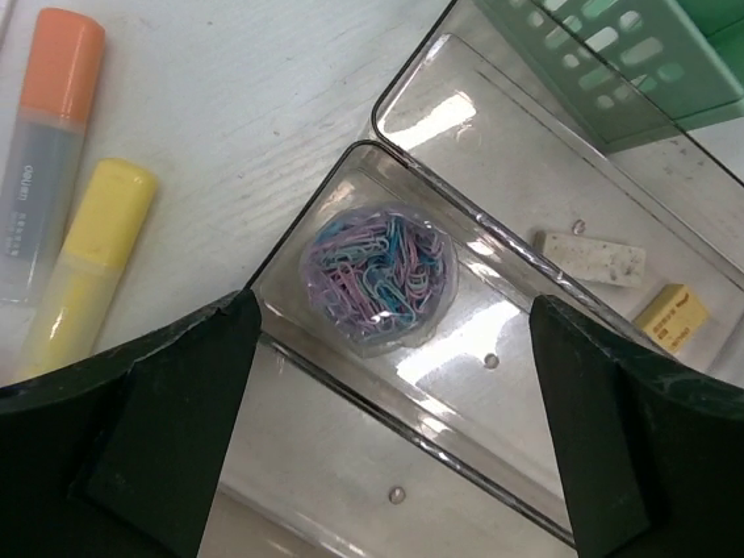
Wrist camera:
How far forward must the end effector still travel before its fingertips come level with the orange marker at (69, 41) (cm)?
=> 10.4 cm
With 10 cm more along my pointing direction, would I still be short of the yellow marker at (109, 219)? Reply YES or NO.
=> NO
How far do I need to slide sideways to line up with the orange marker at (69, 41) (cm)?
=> left: 12.8 cm
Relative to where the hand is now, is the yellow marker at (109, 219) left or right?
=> left
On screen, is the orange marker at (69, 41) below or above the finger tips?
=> above
